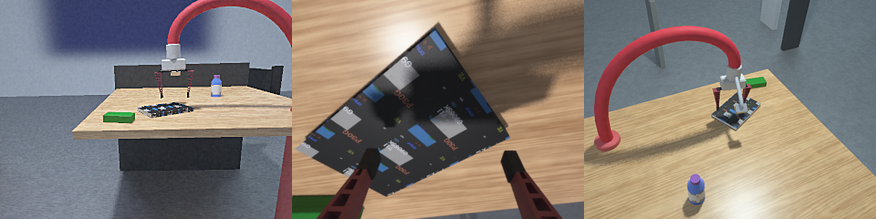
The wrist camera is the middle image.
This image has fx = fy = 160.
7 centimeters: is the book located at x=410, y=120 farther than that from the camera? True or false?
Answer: true
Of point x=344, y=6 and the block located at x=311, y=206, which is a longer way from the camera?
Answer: the block located at x=311, y=206
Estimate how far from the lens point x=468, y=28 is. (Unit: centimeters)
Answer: 12 centimeters
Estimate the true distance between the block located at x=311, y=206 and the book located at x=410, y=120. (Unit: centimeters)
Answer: 23 centimeters
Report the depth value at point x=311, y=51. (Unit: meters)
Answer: 0.13 meters
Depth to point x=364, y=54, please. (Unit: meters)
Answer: 0.13 meters
